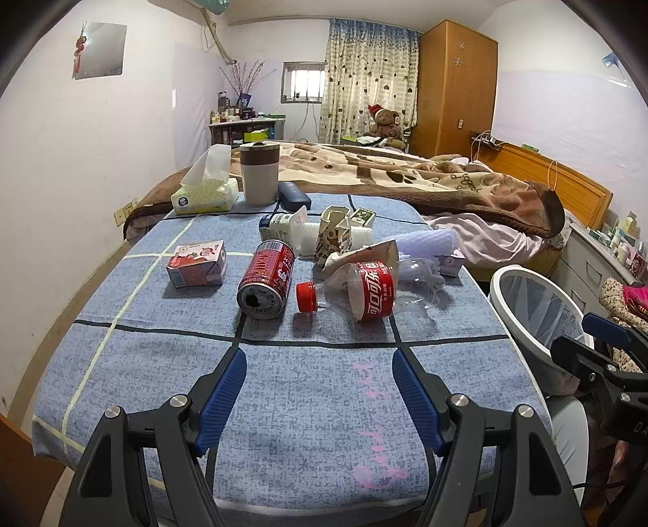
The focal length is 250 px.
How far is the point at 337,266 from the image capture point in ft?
0.924

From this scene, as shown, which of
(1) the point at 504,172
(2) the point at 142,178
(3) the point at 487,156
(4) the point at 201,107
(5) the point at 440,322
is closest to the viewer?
(5) the point at 440,322

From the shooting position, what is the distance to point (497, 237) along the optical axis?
27.02 inches

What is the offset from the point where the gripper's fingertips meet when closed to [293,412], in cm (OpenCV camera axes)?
(-2.2, 6.6, 4.6)

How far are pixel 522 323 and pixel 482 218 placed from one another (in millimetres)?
468

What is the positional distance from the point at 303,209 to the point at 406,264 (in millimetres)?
164

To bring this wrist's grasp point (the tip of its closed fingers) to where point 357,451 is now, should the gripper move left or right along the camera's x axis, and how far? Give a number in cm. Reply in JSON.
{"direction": "right", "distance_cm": 2.6}

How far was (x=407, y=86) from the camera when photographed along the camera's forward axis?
1.959 meters

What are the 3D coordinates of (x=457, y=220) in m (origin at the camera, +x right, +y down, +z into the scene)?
(0.438, -0.205, 0.703)

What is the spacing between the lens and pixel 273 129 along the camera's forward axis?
2.126 meters

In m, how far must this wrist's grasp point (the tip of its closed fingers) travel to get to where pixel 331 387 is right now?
0.085

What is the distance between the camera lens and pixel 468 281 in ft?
1.087

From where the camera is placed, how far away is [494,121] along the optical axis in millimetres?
1501

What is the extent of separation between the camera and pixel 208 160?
42.7 centimetres

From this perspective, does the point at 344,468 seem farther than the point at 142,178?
No

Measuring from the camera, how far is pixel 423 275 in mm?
307

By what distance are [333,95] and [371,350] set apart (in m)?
2.828

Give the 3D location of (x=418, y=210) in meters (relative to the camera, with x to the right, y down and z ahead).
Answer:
(0.299, -0.227, 0.703)

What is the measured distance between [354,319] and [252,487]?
0.192 m

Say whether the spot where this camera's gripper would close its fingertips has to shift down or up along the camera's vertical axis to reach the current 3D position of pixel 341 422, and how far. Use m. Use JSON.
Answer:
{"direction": "down", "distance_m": 0.072}

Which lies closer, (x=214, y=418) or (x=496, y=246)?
(x=214, y=418)

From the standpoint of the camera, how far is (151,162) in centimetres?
128.8

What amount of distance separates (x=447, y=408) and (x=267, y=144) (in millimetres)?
524

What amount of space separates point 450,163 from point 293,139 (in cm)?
200.9

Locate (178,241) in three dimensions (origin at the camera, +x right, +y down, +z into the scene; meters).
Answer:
(-0.246, -0.074, 0.376)

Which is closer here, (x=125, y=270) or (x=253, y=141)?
(x=125, y=270)

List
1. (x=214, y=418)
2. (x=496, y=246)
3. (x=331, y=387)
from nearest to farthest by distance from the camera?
(x=214, y=418)
(x=331, y=387)
(x=496, y=246)
